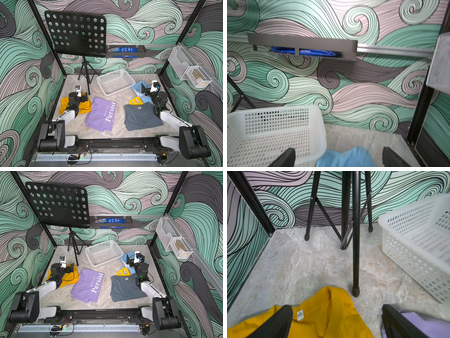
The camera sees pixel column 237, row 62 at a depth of 52.5 cm.
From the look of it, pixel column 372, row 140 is 46.0 cm from the camera.
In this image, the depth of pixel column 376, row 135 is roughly 49.1 cm.
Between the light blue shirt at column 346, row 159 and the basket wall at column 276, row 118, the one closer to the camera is the light blue shirt.
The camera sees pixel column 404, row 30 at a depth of 41.4 cm.
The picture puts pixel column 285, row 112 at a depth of 43.6 cm.
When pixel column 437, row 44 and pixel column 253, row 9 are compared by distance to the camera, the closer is pixel column 437, row 44.
